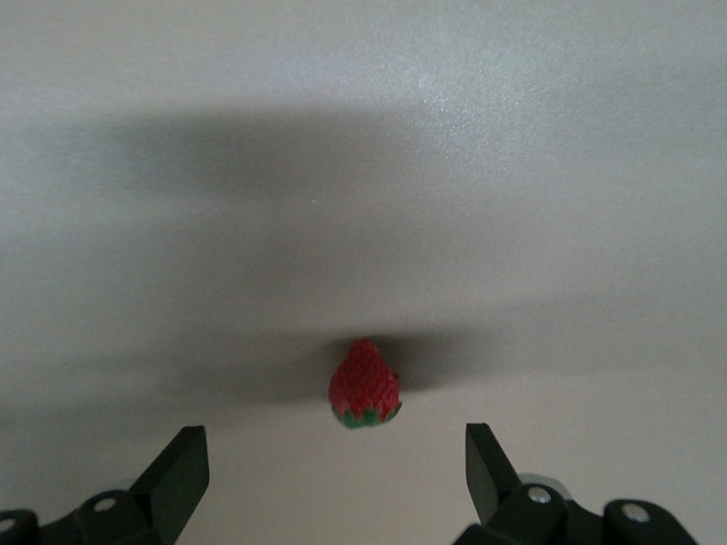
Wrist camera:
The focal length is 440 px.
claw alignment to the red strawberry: 0.4 inches to the right and 0.4 inches up.
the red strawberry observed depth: 7.1 inches.
